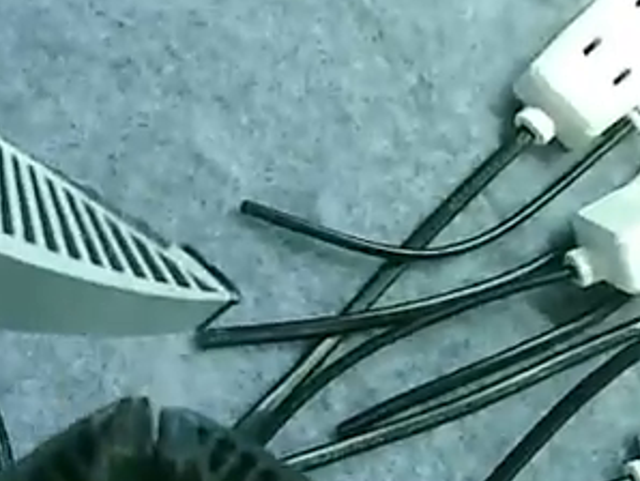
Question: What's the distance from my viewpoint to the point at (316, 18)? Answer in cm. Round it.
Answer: 28 centimeters

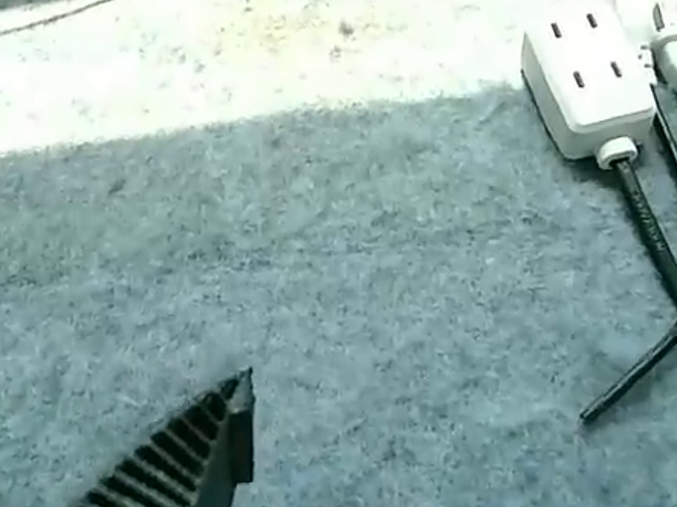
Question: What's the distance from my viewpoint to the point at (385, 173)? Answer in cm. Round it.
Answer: 25 centimeters

